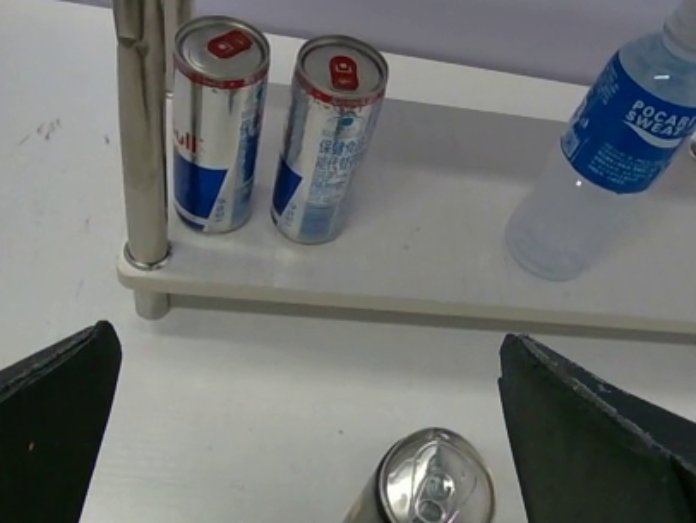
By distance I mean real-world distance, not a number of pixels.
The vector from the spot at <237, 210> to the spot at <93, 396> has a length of 0.305 m.
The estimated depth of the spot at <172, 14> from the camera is 0.453 m.
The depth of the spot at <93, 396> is 0.135 m.
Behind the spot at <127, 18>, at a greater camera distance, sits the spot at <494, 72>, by 0.436 m.
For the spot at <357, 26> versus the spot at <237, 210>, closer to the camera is the spot at <237, 210>.
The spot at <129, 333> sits 0.462 m from the camera.
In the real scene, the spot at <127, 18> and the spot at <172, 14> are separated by 0.187 m, point to point.
